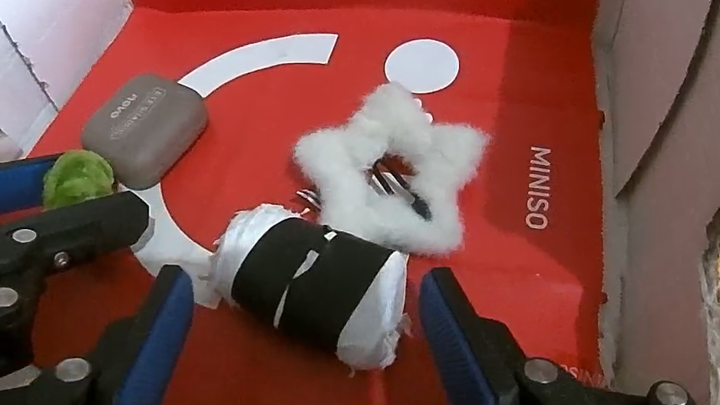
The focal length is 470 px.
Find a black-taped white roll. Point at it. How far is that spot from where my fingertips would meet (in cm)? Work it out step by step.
Where the fingertips would meet: at (305, 286), depth ≈ 12.9 cm
Black-taped white roll: at (329, 287), depth ≈ 12.1 cm
Forward = object depth − fingertip depth = 12.1 − 12.9 = -0.8 cm
Right of the fingertips ≈ 0.6 cm
Down from the fingertips ≈ -0.2 cm
Straight-line distance = √(forward² + right² + down²) = √((-0.8)² + 0.6² + (-0.2)²) = 1.0 cm
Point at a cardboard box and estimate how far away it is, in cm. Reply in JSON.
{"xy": [636, 27], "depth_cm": 14.2}
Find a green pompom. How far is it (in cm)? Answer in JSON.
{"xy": [82, 176], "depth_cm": 15.3}
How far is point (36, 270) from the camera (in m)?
0.11
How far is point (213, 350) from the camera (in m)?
0.14
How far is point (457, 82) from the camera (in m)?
0.19
